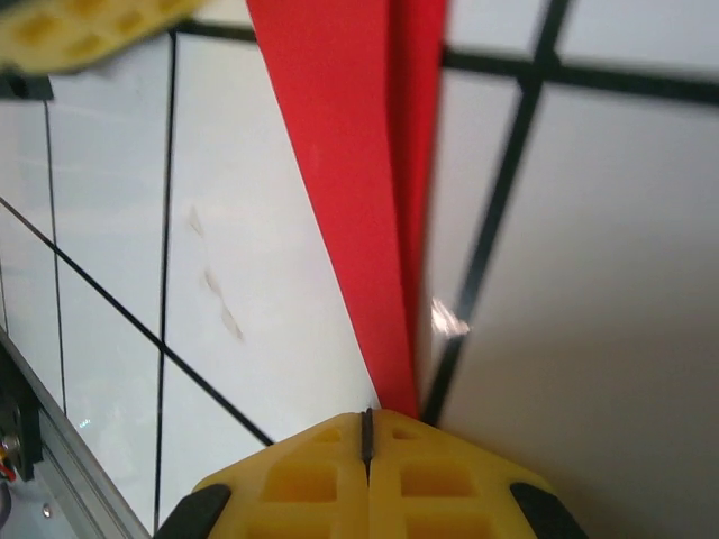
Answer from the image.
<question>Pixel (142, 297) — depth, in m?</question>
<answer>It's about 0.158 m away.</answer>
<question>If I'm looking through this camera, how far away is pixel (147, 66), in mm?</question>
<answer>Around 130 mm.</answer>
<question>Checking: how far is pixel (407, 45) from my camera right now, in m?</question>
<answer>That's 0.075 m.</answer>
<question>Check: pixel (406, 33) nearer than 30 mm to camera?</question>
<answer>No.</answer>
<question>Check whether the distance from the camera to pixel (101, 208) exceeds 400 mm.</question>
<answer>No.</answer>
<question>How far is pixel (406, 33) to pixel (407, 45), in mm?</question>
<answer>About 2 mm.</answer>
